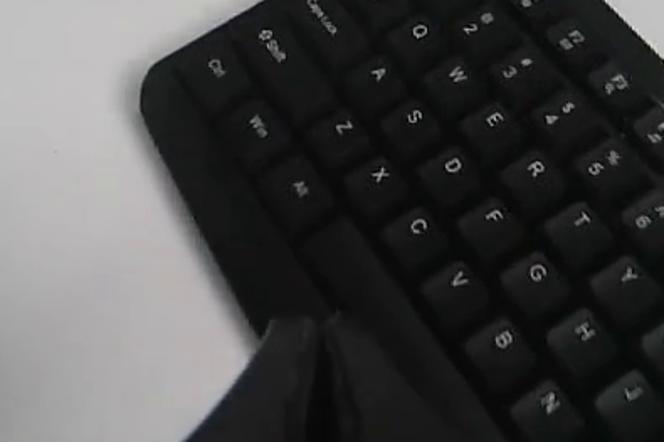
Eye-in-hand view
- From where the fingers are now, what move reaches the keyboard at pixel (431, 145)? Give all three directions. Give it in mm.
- 36 mm to the right / 0 mm up / 130 mm forward
